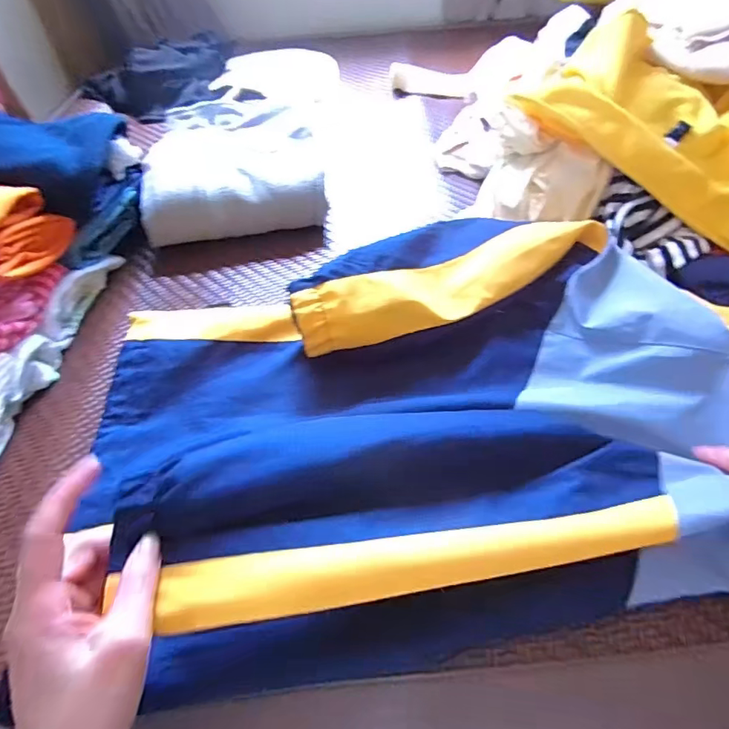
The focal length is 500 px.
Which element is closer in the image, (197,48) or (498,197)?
(498,197)

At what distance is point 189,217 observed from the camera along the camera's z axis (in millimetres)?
585

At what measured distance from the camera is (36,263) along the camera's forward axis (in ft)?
1.66

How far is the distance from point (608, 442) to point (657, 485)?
4.4 centimetres

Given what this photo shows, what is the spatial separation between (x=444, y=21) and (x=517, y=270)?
978 mm

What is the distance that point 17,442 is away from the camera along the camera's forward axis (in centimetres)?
46.6

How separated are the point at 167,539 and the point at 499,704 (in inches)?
9.15

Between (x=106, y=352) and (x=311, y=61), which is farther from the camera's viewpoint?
(x=311, y=61)

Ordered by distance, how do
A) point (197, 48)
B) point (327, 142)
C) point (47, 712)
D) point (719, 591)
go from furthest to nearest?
point (197, 48)
point (327, 142)
point (719, 591)
point (47, 712)

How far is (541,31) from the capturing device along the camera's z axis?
0.79 m

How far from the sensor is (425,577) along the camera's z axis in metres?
0.30

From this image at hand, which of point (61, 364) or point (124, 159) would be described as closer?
point (61, 364)

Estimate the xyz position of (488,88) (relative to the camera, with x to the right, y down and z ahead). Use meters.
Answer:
(0.202, -0.449, 0.771)

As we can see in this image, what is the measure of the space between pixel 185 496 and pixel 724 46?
0.74 m

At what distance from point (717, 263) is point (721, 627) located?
34.3 centimetres

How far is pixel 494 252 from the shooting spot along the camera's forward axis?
19.58 inches

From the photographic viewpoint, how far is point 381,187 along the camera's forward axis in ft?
2.22

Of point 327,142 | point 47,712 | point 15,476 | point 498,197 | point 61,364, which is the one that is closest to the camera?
point 47,712

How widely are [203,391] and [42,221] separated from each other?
9.65 inches

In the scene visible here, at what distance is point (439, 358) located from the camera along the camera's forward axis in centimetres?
48.0

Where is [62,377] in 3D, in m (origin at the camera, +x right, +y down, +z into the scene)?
(-0.298, 0.011, 0.512)

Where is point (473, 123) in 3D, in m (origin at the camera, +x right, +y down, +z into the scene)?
(0.166, -0.365, 0.721)

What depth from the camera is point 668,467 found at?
34.2 centimetres
